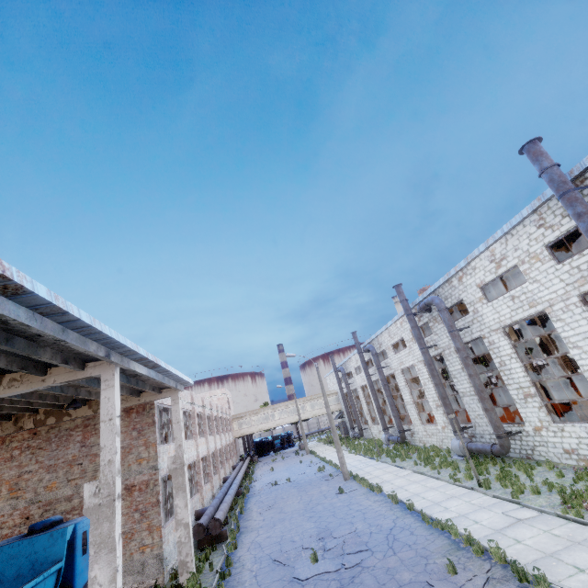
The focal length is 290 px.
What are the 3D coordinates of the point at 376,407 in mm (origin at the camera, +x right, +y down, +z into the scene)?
(9326, 12869, 33344)

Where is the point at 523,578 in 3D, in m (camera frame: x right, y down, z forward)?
(5.84, 7.25, 7.49)

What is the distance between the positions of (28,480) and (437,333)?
25.3 m

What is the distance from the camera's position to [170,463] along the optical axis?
45.2ft

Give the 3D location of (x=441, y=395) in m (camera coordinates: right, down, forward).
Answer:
(10.57, 7.28, 21.08)

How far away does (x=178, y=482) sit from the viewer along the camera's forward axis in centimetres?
1350

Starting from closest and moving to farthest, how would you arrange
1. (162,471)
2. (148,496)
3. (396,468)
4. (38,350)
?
1. (38,350)
2. (148,496)
3. (162,471)
4. (396,468)

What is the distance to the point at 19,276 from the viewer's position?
15.4 ft

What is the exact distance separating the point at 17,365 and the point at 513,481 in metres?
18.9

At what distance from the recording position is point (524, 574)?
7469 mm

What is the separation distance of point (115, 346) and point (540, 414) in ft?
64.2

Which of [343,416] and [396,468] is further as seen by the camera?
[343,416]

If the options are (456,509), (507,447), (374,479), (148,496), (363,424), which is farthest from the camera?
(363,424)

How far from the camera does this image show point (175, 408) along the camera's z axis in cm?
1475

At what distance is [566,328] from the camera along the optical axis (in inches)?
518

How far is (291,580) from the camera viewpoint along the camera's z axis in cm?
1041

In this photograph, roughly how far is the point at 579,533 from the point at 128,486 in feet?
56.7

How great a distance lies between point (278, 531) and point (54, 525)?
10188 millimetres

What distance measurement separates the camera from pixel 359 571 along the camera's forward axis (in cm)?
988

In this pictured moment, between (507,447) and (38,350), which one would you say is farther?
(507,447)

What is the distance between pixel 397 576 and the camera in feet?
29.7

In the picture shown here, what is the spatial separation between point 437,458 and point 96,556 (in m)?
21.7

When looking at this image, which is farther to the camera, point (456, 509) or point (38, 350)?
point (456, 509)
